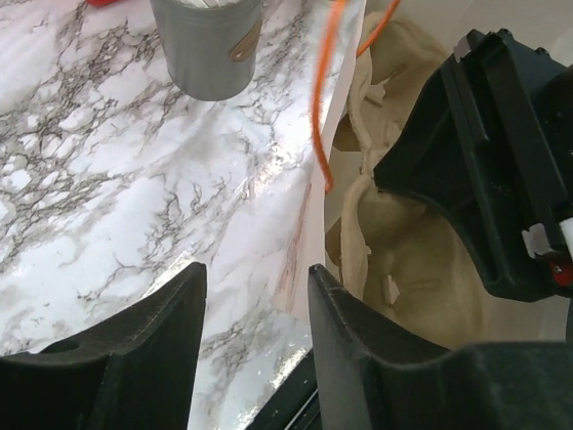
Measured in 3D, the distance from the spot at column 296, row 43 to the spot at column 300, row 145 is 13.6 centimetres.
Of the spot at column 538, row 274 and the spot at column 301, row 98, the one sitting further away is the spot at column 301, row 98.
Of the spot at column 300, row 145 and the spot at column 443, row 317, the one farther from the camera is the spot at column 300, row 145.
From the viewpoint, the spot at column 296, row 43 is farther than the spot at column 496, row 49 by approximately 35.7 centimetres.
